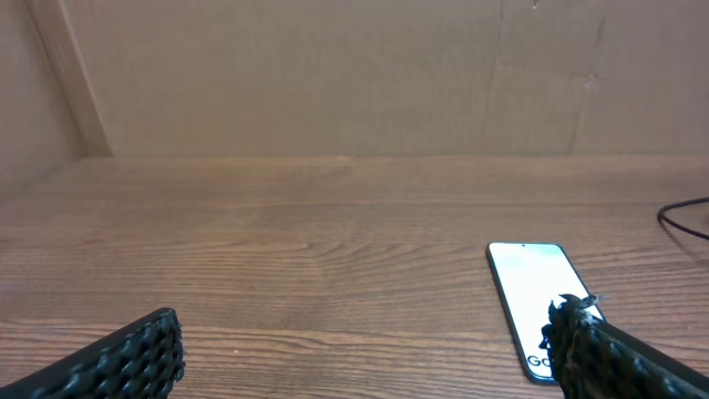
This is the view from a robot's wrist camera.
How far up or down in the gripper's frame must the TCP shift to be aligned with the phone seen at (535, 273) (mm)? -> Down by 140 millimetres.
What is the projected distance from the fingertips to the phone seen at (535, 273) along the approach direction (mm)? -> Roughly 205 millimetres.
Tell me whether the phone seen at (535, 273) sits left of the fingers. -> nope
